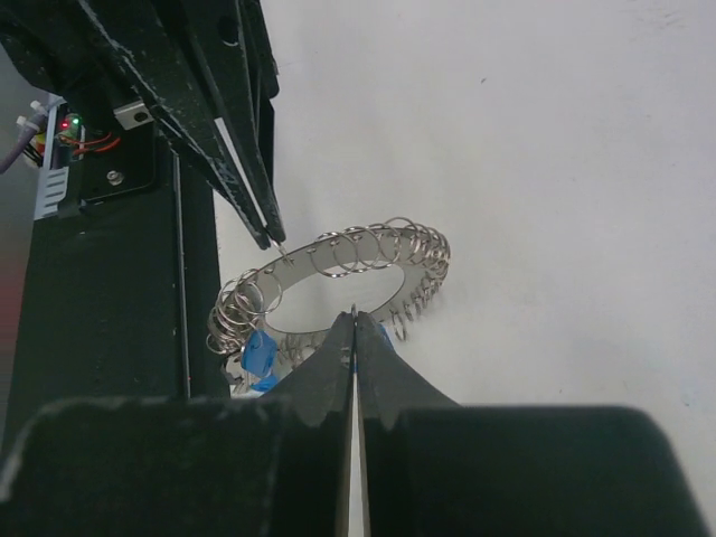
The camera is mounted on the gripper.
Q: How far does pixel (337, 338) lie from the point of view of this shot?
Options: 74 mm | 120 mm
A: 120 mm
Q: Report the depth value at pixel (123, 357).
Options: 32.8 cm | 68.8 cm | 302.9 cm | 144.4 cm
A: 32.8 cm
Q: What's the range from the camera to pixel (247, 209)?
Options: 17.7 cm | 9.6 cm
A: 17.7 cm
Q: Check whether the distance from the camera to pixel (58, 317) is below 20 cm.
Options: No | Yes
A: No
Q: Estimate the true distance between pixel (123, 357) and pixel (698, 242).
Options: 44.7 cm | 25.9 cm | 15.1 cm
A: 44.7 cm
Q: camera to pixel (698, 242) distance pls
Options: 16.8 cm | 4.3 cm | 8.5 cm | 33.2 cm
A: 33.2 cm
